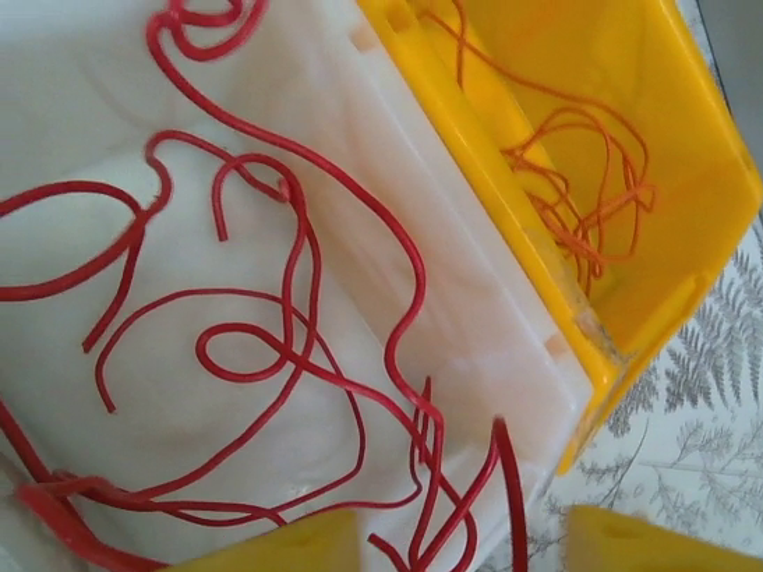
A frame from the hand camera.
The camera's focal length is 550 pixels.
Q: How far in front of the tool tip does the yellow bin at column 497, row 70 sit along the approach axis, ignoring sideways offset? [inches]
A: 7.9 in
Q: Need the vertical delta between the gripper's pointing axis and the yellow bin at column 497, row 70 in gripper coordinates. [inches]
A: up 2.9 in
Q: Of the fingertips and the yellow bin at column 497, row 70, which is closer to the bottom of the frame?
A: the fingertips
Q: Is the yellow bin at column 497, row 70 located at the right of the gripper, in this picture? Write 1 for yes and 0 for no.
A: 1
